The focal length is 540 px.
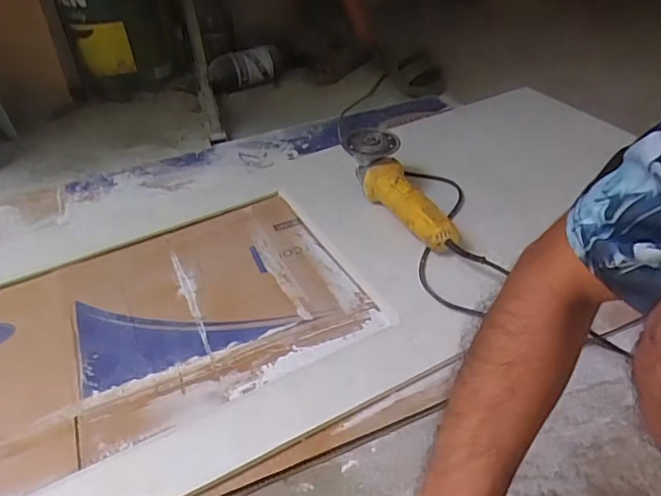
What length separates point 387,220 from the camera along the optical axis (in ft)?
3.03

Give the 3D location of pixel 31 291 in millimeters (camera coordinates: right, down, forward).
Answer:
(-453, 66, 815)

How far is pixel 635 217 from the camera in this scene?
0.31 meters

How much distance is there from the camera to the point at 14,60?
1414 mm

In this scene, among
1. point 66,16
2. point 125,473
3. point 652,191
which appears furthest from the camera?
point 66,16

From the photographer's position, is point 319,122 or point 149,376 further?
point 319,122

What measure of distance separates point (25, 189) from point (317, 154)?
59.5cm

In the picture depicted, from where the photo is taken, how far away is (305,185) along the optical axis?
3.344 feet

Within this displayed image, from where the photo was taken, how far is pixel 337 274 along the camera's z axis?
0.84m

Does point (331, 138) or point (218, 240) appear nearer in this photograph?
point (218, 240)

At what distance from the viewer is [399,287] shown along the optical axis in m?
0.80

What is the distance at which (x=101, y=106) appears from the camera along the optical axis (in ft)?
4.41

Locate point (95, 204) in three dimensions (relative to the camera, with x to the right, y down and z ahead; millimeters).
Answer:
(-442, -82, 1014)

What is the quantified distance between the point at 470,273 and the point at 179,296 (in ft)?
1.46

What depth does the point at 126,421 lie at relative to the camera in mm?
650

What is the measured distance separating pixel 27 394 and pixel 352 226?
1.778 ft

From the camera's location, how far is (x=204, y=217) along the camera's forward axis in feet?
3.20

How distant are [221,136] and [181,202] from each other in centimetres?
23.9

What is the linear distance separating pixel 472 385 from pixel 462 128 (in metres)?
0.94

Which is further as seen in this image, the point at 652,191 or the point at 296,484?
the point at 296,484

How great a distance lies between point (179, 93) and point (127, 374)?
954 millimetres

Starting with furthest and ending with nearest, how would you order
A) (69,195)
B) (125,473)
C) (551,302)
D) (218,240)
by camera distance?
(69,195) → (218,240) → (125,473) → (551,302)

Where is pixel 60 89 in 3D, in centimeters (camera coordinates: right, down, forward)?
(-74.0, -43.6, 147.5)
